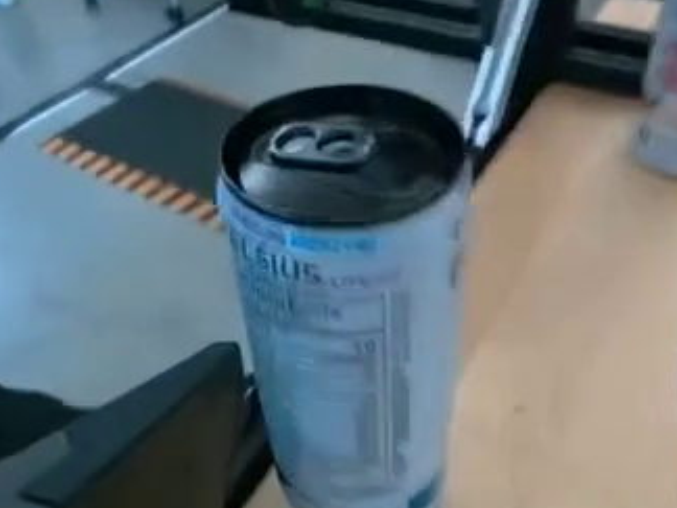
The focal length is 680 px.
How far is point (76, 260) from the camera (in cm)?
156.3
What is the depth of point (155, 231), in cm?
163.8
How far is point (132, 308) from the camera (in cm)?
144.9
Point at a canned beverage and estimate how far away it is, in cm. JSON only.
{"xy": [343, 189], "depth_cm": 14.4}
